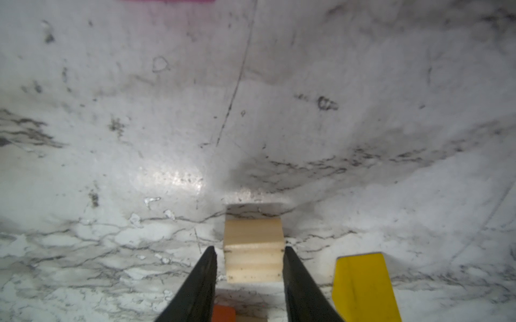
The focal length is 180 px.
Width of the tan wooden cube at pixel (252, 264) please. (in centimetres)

Around 2.9 cm.

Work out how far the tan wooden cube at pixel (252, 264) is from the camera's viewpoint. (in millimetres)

Around 89 mm.

